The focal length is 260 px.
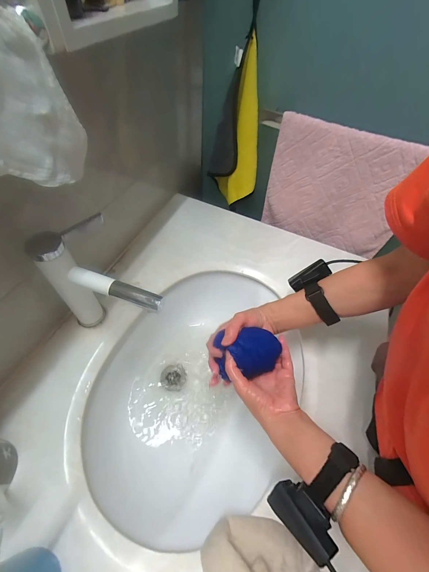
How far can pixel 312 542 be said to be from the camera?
250mm

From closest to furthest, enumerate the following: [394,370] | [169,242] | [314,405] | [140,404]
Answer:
[394,370], [314,405], [140,404], [169,242]

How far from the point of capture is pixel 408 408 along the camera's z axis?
0.223m

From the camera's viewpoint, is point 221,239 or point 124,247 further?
point 221,239

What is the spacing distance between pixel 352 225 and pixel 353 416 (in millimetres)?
449

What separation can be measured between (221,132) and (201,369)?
55.2cm

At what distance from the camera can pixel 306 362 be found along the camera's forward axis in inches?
19.13

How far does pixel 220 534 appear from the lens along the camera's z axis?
0.333 m

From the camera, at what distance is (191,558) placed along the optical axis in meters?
0.332

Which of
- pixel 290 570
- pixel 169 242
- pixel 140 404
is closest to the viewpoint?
pixel 290 570

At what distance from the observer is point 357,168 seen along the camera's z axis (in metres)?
0.546

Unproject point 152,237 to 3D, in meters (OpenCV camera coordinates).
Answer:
(-0.156, -0.124, 0.646)

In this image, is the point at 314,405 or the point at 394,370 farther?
the point at 314,405

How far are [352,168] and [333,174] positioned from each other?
0.125 feet

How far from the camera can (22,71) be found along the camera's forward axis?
0.199 metres

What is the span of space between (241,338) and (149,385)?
0.991 feet

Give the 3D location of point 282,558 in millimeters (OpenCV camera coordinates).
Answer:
(85, 337, 320)

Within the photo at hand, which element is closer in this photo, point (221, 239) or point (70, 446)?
point (70, 446)

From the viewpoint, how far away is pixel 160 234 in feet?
2.153

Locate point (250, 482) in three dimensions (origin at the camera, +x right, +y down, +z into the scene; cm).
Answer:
(6.4, 34.6, 45.5)

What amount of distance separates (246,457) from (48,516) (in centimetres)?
31.7

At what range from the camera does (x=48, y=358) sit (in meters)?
0.451

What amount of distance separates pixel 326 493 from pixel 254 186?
25.42 inches
